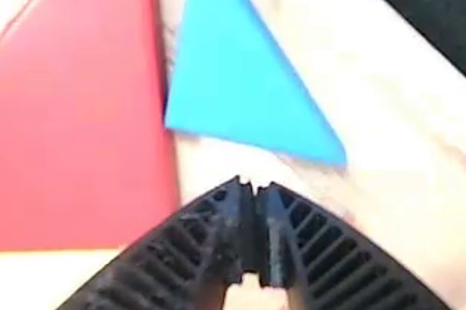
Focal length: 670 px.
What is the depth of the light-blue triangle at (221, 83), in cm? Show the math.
Actual size: about 2.7 cm
Opposite edges: (165, 119), (279, 47)
Apparent size = sqrt((279 - 165)^2 + (119 - 47)^2) = 135 px
Distance = focal length * actual size / apparent size = 670 * 2.7 / 135 = 13.4 cm
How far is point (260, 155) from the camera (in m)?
0.140
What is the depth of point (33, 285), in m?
0.149
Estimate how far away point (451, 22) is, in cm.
12.8
